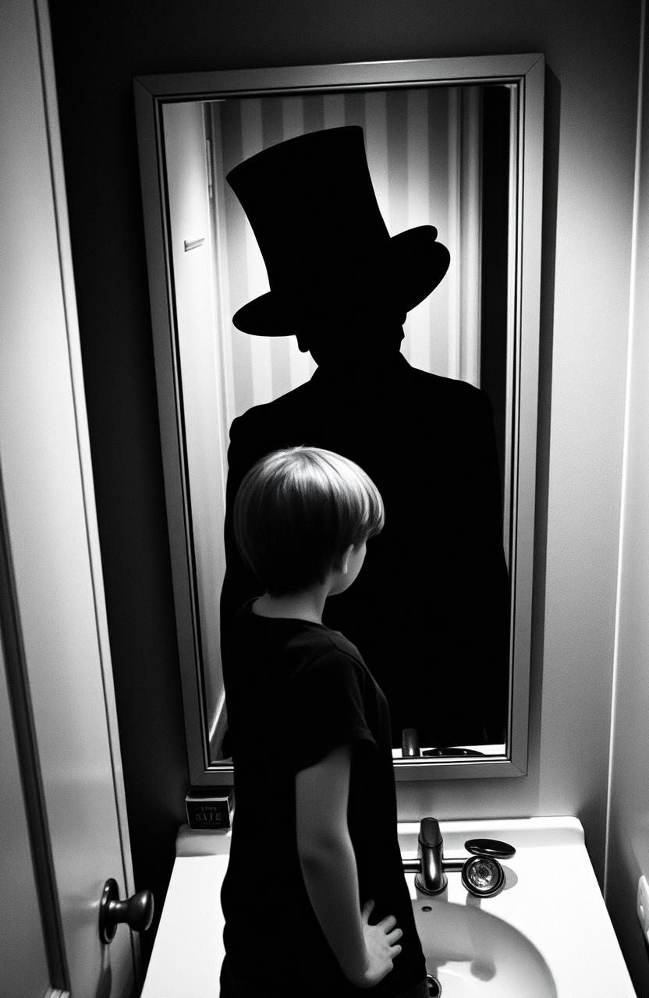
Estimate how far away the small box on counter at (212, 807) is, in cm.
144.4
